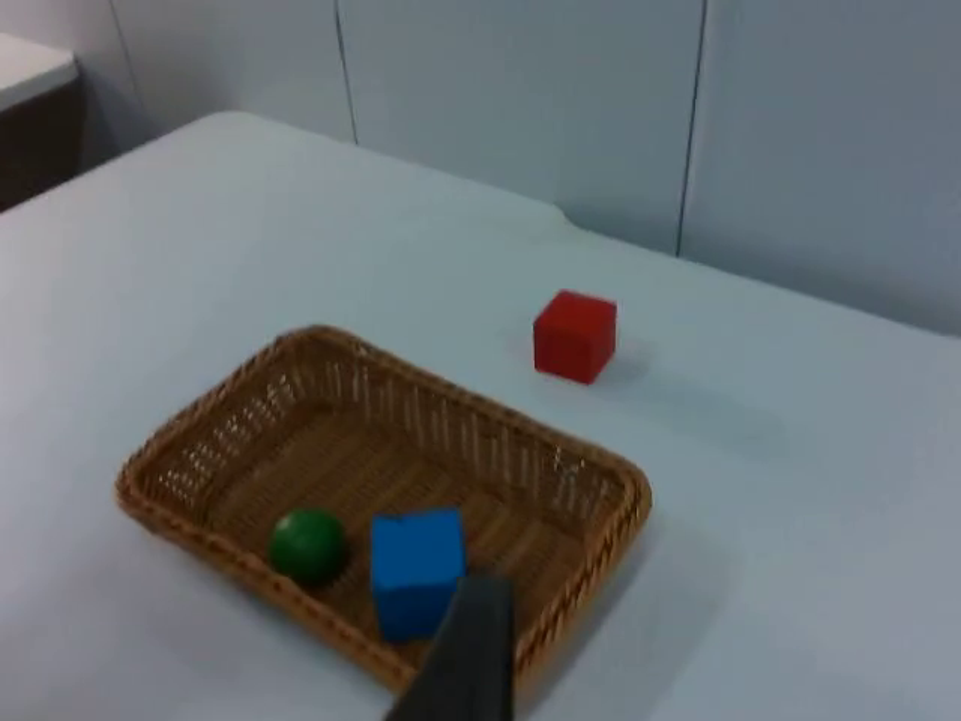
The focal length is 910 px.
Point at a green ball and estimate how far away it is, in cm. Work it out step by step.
Pixel: (308, 544)
Opposite edges: (269, 547), (346, 547)
Size in the image = 346 - 269 = 77 px
True size ≈ 4.4 cm
Depth = focal length · true size / size in the image = 910 · 4.4 / 77 = 52.0 cm
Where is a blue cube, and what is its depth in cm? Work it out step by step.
Pixel: (418, 556)
Opposite edges: (412, 514), (426, 637)
Size in the image = √((426 - 412)² + (637 - 514)²) = 124 px
True size ≈ 6.7 cm
Depth = focal length · true size / size in the image = 910 · 6.7 / 124 = 49.2 cm
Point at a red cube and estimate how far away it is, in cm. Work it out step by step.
Pixel: (575, 331)
Opposite edges: (564, 376), (585, 295)
Size in the image = √((585 - 564)² + (376 - 295)²) = 84 px
True size ≈ 6.5 cm
Depth = focal length · true size / size in the image = 910 · 6.5 / 84 = 70.4 cm
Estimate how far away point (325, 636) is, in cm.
46.8
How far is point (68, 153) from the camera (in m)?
1.43
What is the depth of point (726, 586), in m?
0.55
